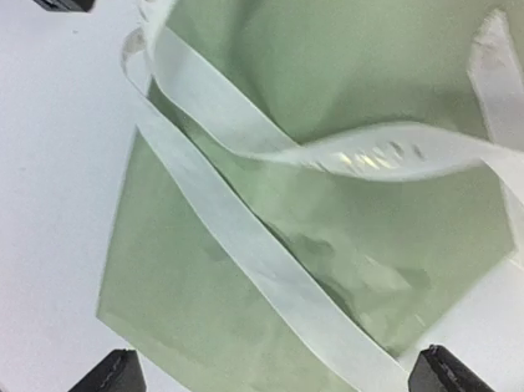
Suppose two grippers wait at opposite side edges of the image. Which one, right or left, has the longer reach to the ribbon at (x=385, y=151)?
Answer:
Left.
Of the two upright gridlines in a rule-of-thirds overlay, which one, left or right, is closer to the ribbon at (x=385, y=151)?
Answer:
Right.
